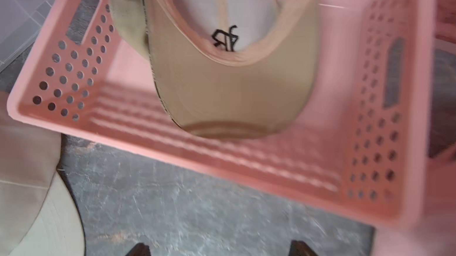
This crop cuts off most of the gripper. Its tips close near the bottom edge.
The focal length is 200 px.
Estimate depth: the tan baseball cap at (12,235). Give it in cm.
approx. 20.7 cm
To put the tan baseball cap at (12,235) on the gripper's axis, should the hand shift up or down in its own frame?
down
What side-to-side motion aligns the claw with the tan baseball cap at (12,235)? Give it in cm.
left 21.7 cm
